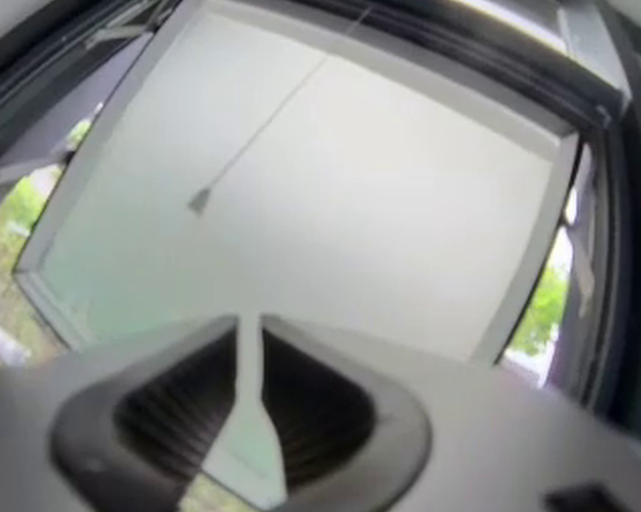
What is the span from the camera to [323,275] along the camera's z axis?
48.1 centimetres

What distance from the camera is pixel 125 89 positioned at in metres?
0.452

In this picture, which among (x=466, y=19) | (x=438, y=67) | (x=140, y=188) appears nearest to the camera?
(x=466, y=19)

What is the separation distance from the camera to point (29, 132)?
349 mm

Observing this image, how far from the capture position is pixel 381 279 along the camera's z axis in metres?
0.480

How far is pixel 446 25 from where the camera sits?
1.189 feet

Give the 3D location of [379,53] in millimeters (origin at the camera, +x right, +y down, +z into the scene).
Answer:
(121, -343, 462)

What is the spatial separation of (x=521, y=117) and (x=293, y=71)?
1.333 feet

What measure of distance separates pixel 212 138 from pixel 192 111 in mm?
74

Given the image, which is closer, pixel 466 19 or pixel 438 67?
pixel 466 19

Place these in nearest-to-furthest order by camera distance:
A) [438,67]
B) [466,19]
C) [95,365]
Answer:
[95,365] < [466,19] < [438,67]

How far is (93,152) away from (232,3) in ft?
1.457

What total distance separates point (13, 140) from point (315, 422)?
610 mm

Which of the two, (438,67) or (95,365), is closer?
(95,365)

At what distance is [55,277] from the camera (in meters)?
0.492

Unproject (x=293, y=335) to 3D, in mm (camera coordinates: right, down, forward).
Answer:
(-8, 25, 97)

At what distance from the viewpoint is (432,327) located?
479 mm

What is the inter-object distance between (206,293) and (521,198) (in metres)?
0.531

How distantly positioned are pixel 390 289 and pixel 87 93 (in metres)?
0.665

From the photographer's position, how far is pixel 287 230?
1.577 feet

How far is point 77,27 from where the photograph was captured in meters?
0.282

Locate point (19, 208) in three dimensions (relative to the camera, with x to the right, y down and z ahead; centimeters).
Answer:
(-199.9, -19.1, 140.9)
